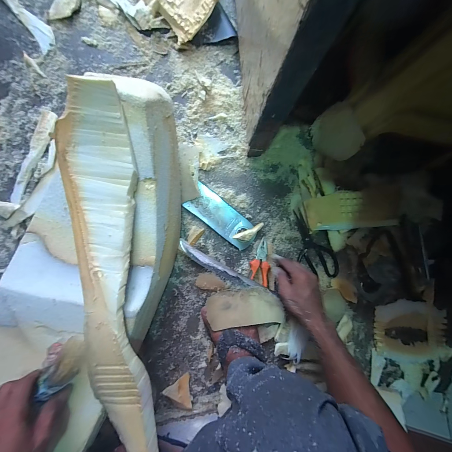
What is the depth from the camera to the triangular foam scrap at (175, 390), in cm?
51.1
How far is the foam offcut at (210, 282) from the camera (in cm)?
54.5
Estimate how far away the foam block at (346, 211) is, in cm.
57.3
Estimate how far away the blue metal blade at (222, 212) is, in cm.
56.4
